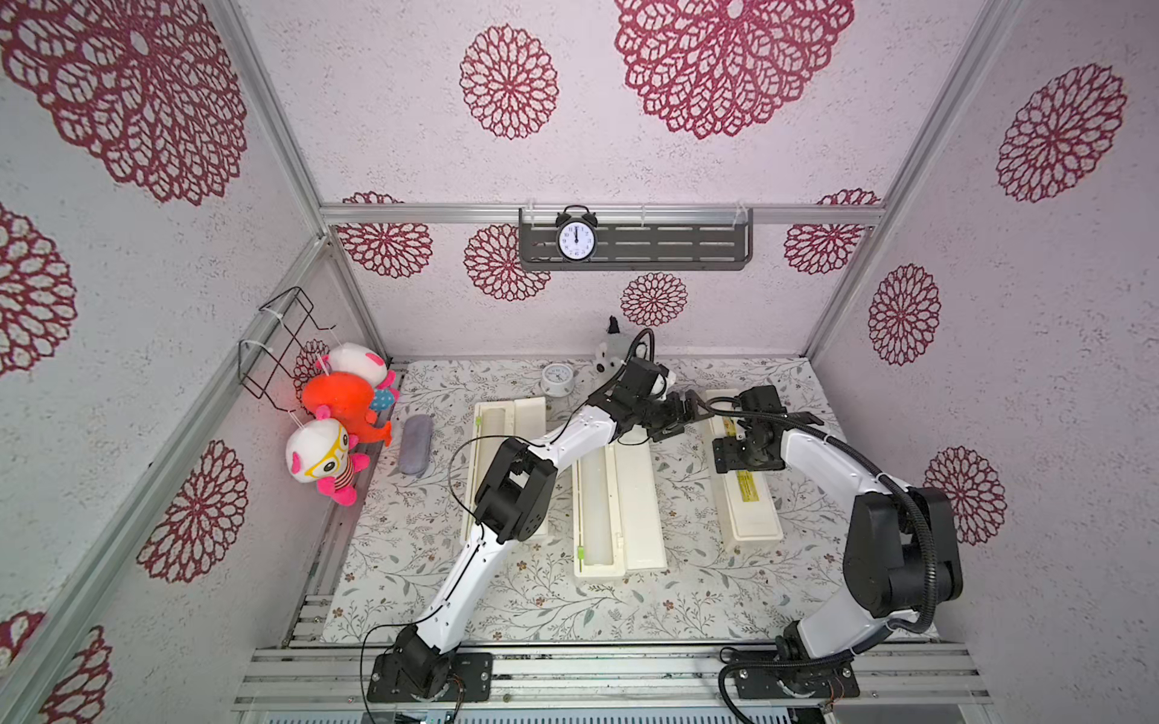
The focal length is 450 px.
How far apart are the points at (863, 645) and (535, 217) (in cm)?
91.3
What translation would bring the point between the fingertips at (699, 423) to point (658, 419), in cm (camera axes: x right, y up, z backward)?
-10.0, 1.2, 7.1
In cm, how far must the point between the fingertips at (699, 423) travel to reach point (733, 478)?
13.4
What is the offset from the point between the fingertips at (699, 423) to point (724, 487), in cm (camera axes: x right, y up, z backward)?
3.0, -12.2, 6.6
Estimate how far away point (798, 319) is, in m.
1.20
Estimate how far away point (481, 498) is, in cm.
65.9
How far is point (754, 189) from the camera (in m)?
0.93
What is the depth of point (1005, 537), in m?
0.73
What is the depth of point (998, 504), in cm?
73.0
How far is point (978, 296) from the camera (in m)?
0.77
